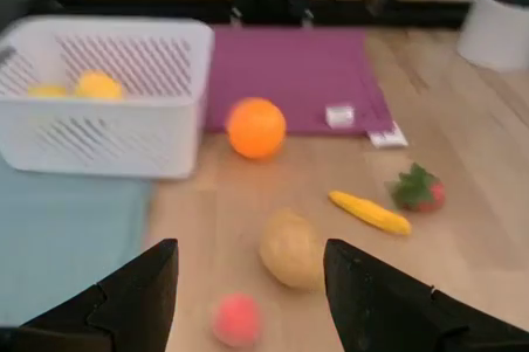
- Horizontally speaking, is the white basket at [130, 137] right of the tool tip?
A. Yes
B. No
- B
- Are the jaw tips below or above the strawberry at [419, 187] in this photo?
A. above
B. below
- B
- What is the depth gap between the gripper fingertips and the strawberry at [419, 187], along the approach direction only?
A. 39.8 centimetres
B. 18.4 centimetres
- B
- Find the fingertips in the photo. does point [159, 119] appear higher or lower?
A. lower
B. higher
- B
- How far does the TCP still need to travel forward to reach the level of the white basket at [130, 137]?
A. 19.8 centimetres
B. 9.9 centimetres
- A
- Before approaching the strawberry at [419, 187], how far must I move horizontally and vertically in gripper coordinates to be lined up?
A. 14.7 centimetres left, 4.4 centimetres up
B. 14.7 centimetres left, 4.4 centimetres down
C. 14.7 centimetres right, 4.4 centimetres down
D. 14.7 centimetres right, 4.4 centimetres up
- C
